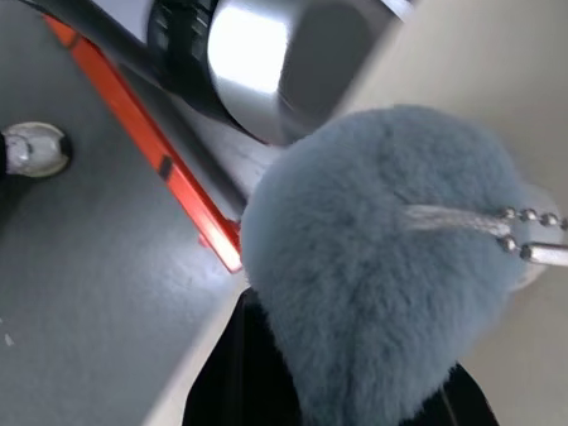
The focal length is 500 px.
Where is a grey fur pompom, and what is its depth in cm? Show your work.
Pixel: (386, 285)
Edge pixels: (242, 244), (450, 369)
Size in the image = √((450 − 242)² + (369 − 244)²) = 243 px
Real size ≈ 3.2 cm
Distance = focal length × real size ÷ size in the image = 500 × 3.2 ÷ 243 = 6.6 cm
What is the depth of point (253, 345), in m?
0.068
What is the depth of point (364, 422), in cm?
6.2
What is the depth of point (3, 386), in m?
1.042
